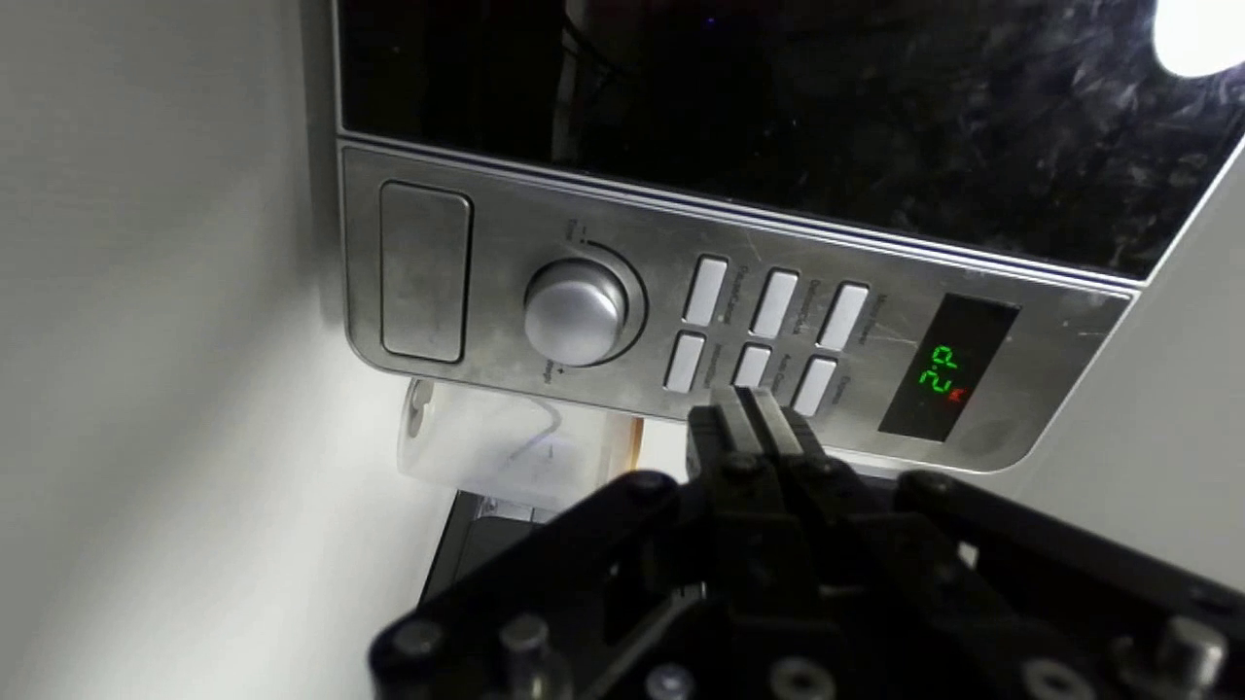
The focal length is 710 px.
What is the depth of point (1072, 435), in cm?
80.3
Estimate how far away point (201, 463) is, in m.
0.19
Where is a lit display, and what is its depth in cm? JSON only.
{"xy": [948, 369], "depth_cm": 23.0}
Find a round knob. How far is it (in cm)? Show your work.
Pixel: (574, 313)
Endpoints: (572, 367), (577, 259)
Span in the image = √((577 − 572)² + (367 − 259)²) = 108 px
True span ≈ 3.4 cm
Depth = focal length × true span ÷ span in the image = 710 × 3.4 ÷ 108 = 22.4 cm
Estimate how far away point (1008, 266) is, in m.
0.21
